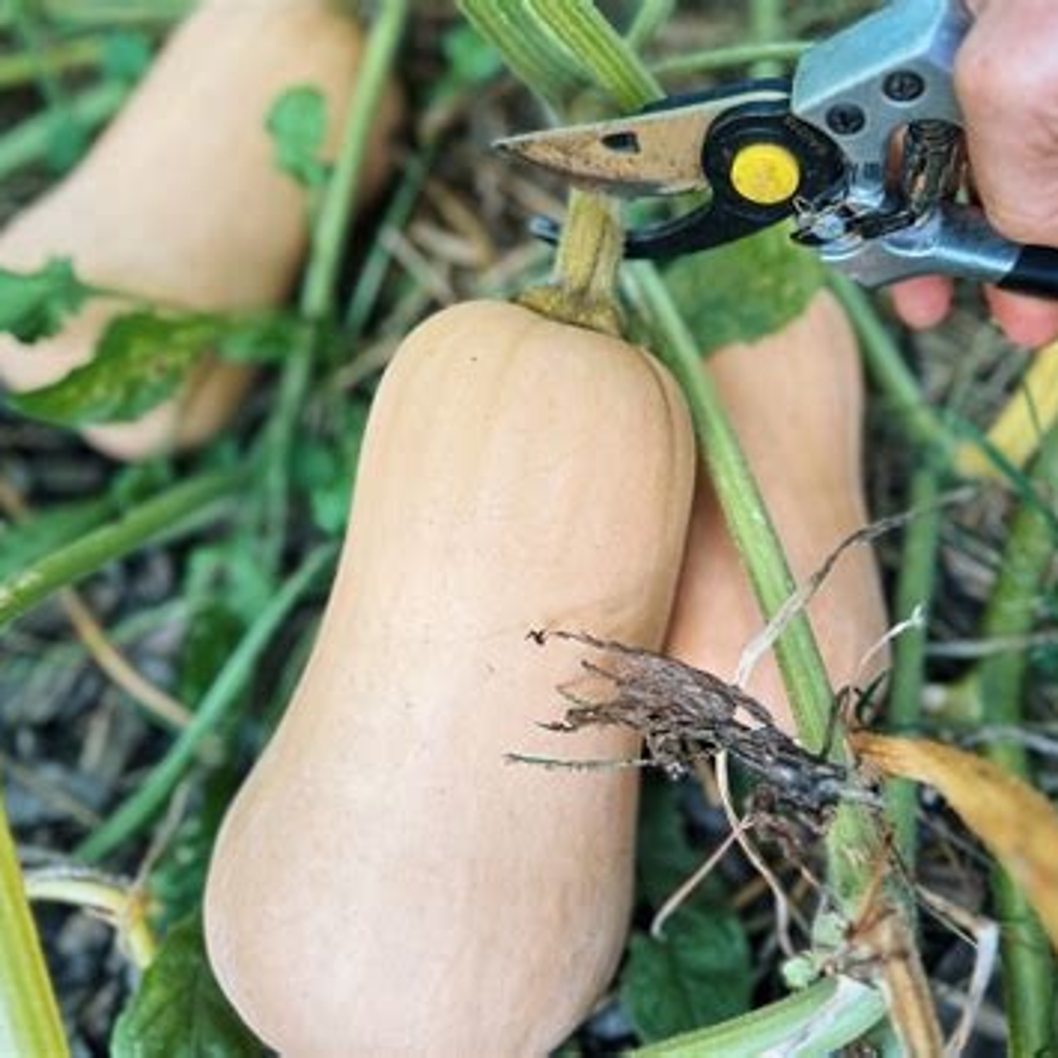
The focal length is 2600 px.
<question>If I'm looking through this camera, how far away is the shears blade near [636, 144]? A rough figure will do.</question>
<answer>That's 26 inches.</answer>
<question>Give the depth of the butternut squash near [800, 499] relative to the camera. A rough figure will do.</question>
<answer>The camera is 29 inches from the butternut squash near [800, 499].</answer>
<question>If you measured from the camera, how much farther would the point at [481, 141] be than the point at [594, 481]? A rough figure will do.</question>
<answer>9 inches.</answer>
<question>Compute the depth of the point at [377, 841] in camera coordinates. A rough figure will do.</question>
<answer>I'd say 26 inches.</answer>
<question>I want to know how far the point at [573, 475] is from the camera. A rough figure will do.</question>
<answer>It's 26 inches away.</answer>
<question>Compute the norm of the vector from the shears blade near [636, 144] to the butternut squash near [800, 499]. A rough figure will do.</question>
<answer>5 inches or so.</answer>
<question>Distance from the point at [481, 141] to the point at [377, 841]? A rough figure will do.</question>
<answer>It's about 13 inches.</answer>
